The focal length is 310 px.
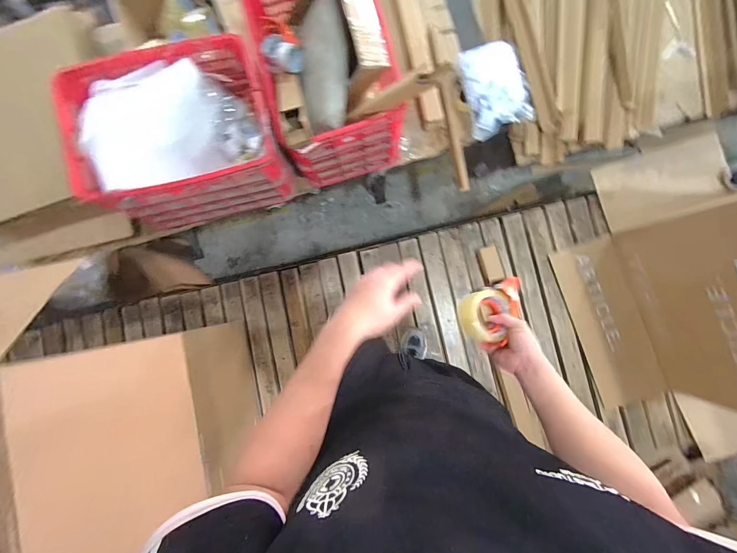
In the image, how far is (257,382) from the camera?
145.5 centimetres

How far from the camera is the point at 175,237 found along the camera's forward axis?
80.00 inches

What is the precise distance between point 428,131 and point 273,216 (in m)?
1.18

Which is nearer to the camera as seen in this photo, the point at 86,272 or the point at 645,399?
the point at 645,399

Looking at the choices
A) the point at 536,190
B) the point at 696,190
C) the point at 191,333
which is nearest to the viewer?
the point at 191,333

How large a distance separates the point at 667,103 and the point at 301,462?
191.6cm

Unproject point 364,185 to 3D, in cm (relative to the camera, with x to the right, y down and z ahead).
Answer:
(-2.7, -60.7, 206.9)

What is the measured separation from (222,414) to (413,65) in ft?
5.30

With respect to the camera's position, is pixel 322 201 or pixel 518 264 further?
pixel 322 201

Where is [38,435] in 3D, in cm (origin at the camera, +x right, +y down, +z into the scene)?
(-60.5, 29.2, 57.0)

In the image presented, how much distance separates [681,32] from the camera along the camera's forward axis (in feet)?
4.25

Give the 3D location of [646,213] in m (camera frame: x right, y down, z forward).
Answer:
(1.287, -0.292, 1.442)

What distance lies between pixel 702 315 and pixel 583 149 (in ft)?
2.55

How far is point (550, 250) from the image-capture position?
4.825 feet

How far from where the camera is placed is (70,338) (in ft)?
4.82

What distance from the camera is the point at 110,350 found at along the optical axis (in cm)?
66.1

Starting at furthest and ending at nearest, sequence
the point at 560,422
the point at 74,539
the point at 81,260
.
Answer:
the point at 81,260 > the point at 74,539 > the point at 560,422

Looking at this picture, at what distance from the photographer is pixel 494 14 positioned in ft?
4.32

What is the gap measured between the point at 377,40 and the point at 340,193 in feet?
3.84

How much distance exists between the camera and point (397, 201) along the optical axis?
2.08m

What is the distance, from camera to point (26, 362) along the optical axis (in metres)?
0.56

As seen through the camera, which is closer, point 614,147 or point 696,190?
point 614,147

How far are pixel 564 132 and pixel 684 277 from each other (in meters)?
0.73
